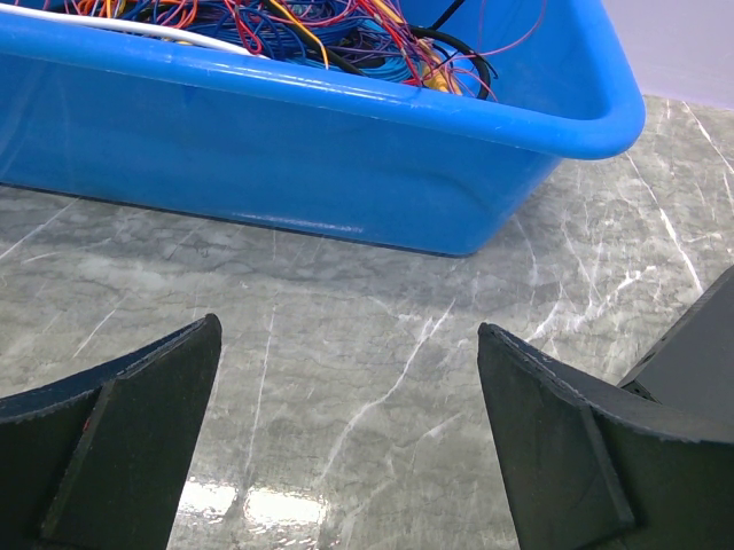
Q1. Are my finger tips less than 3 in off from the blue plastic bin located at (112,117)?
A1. Nope.

